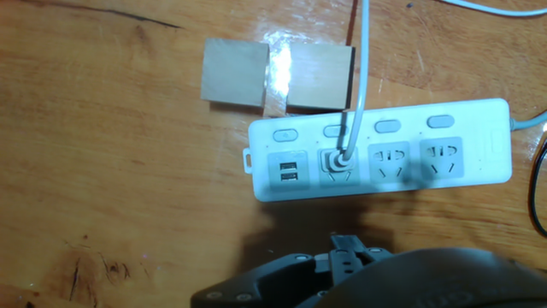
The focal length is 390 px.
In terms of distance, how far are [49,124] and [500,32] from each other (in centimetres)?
41.2

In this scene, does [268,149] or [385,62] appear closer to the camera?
[268,149]

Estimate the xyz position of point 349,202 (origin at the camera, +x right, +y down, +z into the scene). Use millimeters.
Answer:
(65, 43, 354)

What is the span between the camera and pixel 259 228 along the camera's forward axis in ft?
1.171

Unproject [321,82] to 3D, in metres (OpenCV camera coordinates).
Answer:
(0.033, -0.057, 0.299)

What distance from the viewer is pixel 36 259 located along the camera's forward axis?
0.364 m

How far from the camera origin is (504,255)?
0.354m

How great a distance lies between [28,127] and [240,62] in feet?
0.700

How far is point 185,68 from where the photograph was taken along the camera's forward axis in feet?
1.146

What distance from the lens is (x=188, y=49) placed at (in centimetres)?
34.8

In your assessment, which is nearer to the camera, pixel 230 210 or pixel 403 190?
pixel 403 190

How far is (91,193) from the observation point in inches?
14.12

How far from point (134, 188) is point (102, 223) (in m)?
0.044

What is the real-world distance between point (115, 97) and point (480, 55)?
12.93 inches

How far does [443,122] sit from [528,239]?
14.5 cm

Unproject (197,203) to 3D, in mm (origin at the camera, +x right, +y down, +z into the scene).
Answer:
(-75, 44, 357)

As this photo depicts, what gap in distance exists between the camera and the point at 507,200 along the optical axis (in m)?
0.351

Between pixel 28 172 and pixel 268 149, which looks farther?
pixel 28 172

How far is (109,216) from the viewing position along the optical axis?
1.180 ft

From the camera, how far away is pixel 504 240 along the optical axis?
1.158ft

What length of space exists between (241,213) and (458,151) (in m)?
0.194
